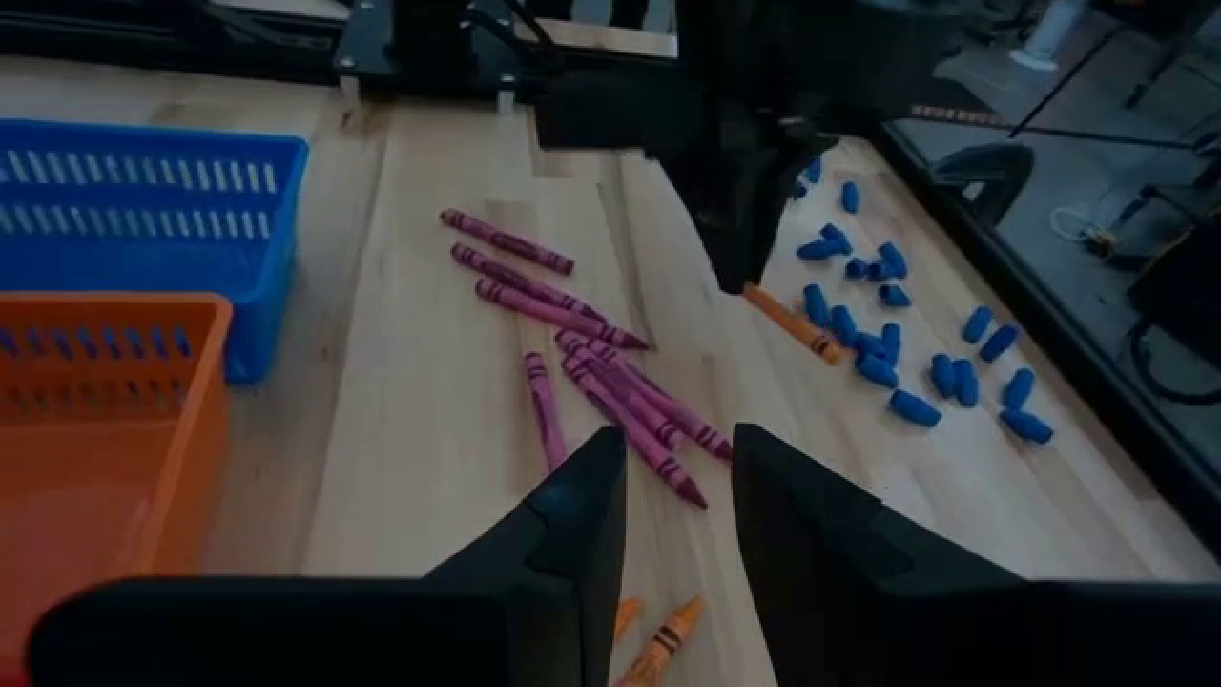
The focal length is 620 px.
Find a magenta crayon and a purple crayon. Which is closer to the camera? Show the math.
Magenta crayon: at (455, 218), depth ≈ 35.3 cm
Purple crayon: at (655, 455), depth ≈ 26.1 cm
Depths: 26.1 < 35.3
Answer: purple crayon
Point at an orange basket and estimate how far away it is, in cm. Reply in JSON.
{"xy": [111, 382], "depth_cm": 22.0}
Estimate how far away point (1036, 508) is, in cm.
28.4
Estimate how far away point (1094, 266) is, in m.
2.123
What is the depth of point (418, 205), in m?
0.362
